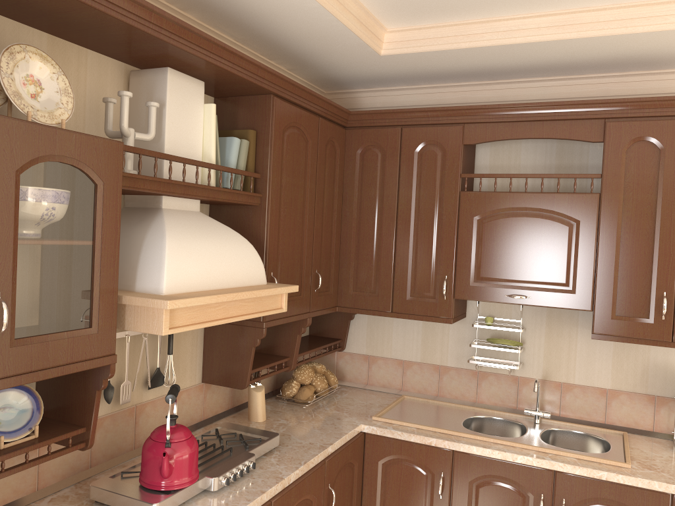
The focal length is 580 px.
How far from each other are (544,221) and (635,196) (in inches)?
14.6

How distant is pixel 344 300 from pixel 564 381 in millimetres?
1148

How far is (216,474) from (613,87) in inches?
94.6

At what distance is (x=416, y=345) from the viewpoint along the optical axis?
3162mm

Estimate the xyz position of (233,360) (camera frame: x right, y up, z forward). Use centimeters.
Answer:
(-43, -45, 244)

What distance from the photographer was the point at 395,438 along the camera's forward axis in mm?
2580

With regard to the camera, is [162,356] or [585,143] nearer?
[162,356]

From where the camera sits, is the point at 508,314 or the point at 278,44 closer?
the point at 278,44

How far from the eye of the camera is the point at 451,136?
277 cm

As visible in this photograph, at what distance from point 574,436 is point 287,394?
1360mm

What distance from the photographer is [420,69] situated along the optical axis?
281 cm

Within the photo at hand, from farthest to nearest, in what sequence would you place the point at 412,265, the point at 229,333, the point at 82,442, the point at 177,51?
the point at 412,265, the point at 229,333, the point at 177,51, the point at 82,442

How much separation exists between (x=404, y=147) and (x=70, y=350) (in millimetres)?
1860

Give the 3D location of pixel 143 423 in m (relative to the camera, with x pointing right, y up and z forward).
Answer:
(-0.73, -0.64, 2.19)

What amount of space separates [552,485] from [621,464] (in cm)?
28

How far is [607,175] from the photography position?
97.9 inches

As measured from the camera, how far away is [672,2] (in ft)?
6.97

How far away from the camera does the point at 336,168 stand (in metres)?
2.93

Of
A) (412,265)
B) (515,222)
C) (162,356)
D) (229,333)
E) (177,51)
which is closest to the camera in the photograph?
(177,51)

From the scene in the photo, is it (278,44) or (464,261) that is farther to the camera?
(464,261)

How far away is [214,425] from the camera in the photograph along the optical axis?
2.52 metres

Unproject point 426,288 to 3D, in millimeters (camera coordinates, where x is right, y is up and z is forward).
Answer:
(429, -171, 2828)

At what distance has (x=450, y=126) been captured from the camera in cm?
277
